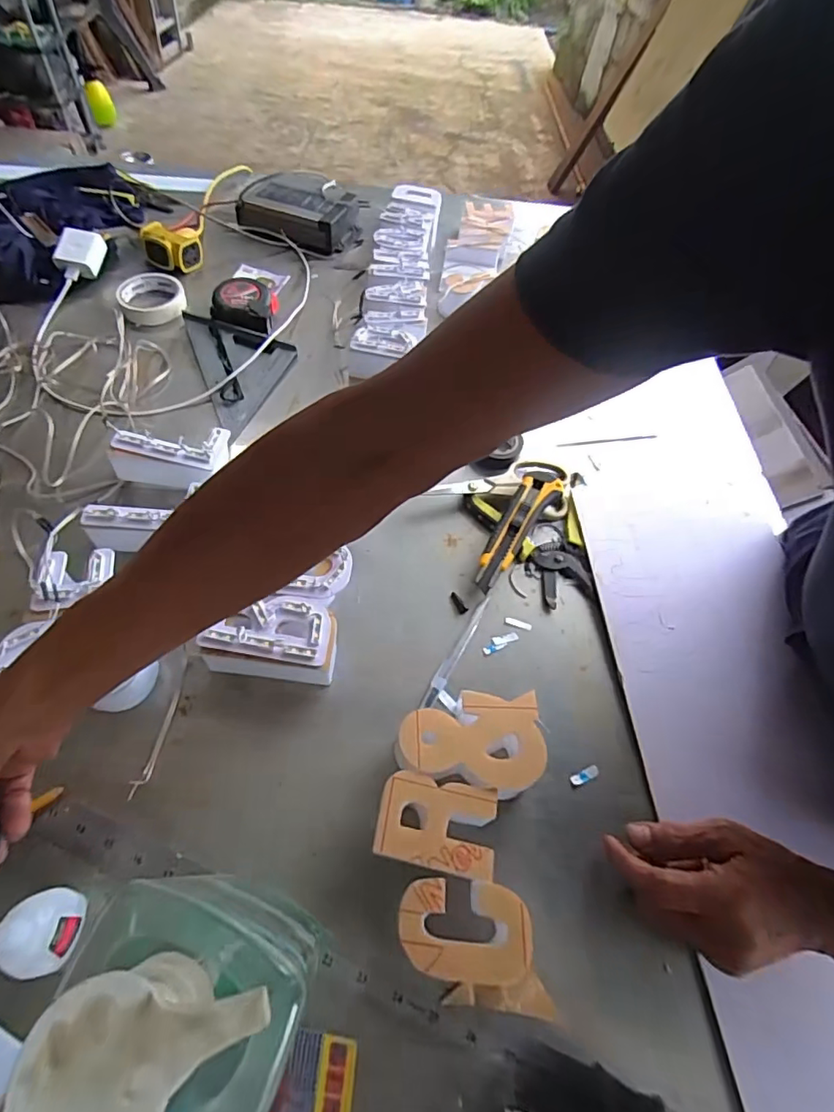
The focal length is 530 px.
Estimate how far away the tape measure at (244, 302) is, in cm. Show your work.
Opposite edges: (212, 294), (276, 312)
Physical size: about 9.5 cm
Apparent size = sqrt((276 - 212)^2 + (312 - 294)^2) = 66 px
Distance = focal length * physical size / apparent size = 530 * 9.5 / 66 = 76.3 cm
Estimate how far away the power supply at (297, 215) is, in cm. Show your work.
Opposite edges: (241, 191), (358, 235)
Physical size: about 21.2 cm
Apparent size = sqrt((358 - 241)^2 + (235 - 191)^2) = 125 px
Distance = focal length * physical size / apparent size = 530 * 21.2 / 125 = 89.9 cm
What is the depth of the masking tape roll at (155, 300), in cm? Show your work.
Opposite edges: (116, 300), (186, 300)
Physical size: about 10.2 cm
Apparent size = 186 - 116 = 70 px
Distance = focal length * physical size / apparent size = 530 * 10.2 / 70 = 77.2 cm
